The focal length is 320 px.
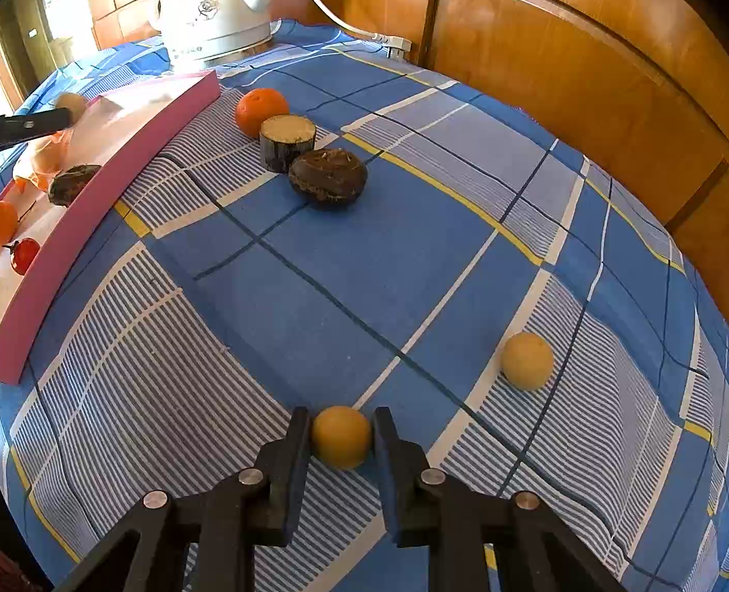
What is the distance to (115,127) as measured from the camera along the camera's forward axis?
0.708ft

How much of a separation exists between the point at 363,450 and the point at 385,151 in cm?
19.1

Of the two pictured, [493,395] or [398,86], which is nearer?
[493,395]

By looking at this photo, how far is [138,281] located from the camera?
124 millimetres

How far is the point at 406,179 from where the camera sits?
0.196m

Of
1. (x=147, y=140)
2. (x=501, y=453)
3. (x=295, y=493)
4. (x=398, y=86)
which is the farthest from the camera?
(x=398, y=86)

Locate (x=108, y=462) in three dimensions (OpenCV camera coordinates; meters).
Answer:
(-0.108, 0.068, 0.087)

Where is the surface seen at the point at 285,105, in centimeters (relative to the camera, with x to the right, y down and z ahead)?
(-5.3, -13.8, 19.1)

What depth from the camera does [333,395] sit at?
126 millimetres

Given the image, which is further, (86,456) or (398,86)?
(398,86)

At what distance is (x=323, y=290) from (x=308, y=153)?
0.084 metres

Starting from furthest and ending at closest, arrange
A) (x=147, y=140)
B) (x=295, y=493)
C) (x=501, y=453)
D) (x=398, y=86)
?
(x=398, y=86), (x=147, y=140), (x=501, y=453), (x=295, y=493)

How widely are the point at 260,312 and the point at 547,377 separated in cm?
13.7

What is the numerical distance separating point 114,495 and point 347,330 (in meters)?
0.130

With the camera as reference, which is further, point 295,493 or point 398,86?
point 398,86

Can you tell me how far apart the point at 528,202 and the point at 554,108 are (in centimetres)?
20.7

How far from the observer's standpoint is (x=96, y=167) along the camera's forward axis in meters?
0.150

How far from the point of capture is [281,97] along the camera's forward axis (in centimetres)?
18.9

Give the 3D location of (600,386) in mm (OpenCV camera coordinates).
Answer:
(140, 47, 142)

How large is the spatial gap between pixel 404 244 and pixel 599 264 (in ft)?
0.498

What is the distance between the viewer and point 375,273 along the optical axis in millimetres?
158

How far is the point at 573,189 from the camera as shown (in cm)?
22.6

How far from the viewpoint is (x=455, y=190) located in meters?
0.197
